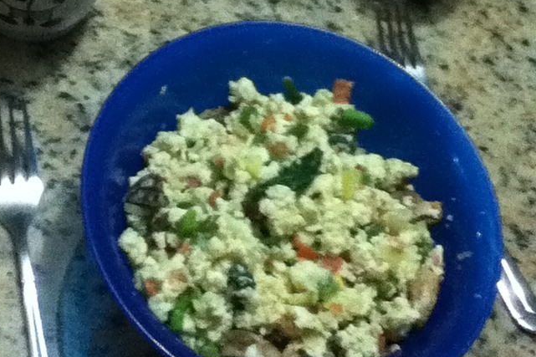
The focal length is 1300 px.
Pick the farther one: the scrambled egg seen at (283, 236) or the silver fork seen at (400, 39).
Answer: the silver fork
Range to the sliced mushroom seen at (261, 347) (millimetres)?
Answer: about 528 mm
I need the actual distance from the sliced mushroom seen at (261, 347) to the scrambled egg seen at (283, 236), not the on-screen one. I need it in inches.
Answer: about 2.1 in
